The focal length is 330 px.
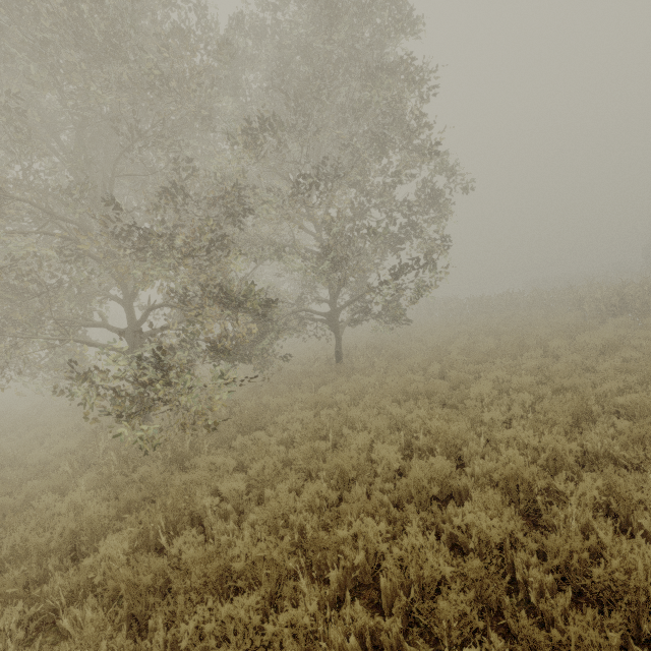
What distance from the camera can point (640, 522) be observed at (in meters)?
3.79

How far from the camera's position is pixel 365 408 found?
8922mm

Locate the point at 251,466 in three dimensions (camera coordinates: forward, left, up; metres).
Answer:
(6.62, 1.50, -2.86)

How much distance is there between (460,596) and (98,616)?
3760mm

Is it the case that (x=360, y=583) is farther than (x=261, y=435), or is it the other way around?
(x=261, y=435)

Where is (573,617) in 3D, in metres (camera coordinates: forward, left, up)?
(2.89, -2.20, -2.60)

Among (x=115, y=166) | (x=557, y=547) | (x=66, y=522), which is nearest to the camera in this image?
(x=557, y=547)

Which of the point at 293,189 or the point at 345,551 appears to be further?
the point at 293,189

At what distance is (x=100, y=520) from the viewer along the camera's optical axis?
5512 millimetres

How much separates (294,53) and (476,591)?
12863mm

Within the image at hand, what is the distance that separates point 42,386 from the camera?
12508mm

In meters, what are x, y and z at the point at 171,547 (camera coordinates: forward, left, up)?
(4.58, 2.17, -3.13)

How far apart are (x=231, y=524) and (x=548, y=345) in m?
12.2

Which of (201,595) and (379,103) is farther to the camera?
(379,103)

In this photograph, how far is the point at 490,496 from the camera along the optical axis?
4191 mm

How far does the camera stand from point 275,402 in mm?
9703

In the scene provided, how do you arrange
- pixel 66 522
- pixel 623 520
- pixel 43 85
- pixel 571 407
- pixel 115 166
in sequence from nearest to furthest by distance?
1. pixel 623 520
2. pixel 66 522
3. pixel 571 407
4. pixel 43 85
5. pixel 115 166

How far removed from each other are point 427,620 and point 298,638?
133 centimetres

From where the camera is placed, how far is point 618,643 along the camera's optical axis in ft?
8.16

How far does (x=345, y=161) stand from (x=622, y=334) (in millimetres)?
12353

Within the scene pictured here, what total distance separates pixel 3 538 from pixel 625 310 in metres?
23.4

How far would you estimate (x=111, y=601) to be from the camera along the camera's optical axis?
12.9 ft

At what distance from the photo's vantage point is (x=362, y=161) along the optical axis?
434 inches
